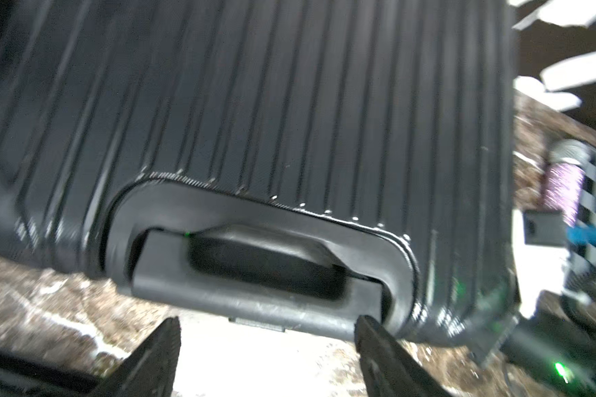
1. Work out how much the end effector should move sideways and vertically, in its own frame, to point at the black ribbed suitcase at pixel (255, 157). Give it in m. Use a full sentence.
The sideways and vertical offset from the gripper's axis to the black ribbed suitcase at pixel (255, 157) is 0.007 metres to the left and 0.043 metres up.
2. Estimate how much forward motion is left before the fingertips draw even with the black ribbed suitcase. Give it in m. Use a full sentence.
In the pointing direction, the distance still to close between the jaws and the black ribbed suitcase is 0.080 metres.
